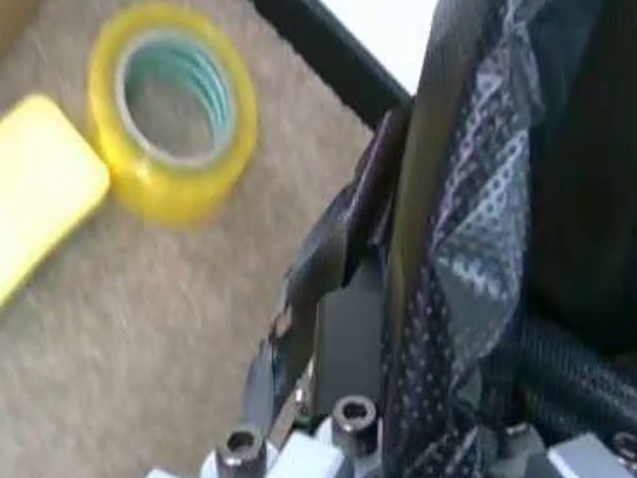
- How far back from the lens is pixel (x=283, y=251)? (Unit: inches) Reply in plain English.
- Pixel (x=283, y=251) has a depth from the camera of 18.2 in.
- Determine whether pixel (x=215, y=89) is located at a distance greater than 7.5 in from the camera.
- Yes.
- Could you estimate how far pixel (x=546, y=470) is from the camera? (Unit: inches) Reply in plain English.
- The camera is separated from pixel (x=546, y=470) by 3.1 in.
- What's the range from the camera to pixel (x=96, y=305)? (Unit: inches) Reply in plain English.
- Along the camera's viewing axis, pixel (x=96, y=305) is 15.2 in out.
